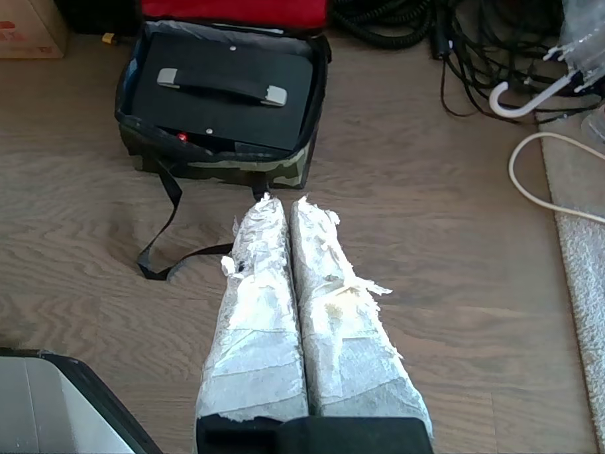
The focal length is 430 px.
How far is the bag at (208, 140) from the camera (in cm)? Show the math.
Actual size ≈ 28.9 cm
Endpoints: (122, 140), (315, 140)
Size in pixels = 315 − 122 = 193 px
Distance = focal length × actual size / size in pixels = 430 × 28.9 / 193 = 64.4 cm
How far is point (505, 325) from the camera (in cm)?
67.7
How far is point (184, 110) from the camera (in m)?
0.630
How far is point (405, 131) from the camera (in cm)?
77.4
